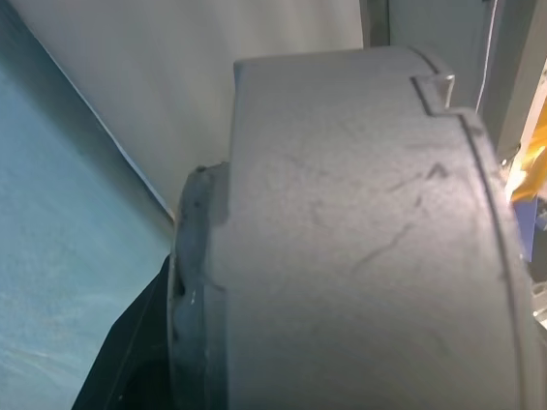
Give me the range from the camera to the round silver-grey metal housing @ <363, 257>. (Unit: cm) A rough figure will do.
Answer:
Estimated at 6 cm.
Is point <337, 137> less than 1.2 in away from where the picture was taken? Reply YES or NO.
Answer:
NO
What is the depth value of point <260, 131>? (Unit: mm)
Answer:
About 64 mm from the camera.
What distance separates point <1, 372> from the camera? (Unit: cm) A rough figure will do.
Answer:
21 cm.
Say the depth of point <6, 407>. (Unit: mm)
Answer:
It's about 198 mm away.
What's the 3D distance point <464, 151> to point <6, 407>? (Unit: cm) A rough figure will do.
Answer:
Close to 25 cm.
